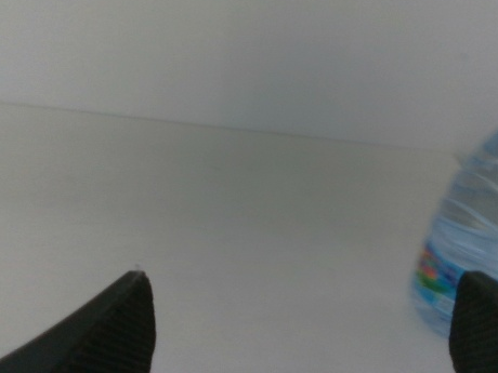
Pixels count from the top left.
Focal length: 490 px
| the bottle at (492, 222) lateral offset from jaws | Right by 11.9 cm. |
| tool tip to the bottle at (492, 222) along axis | 16.1 cm. |
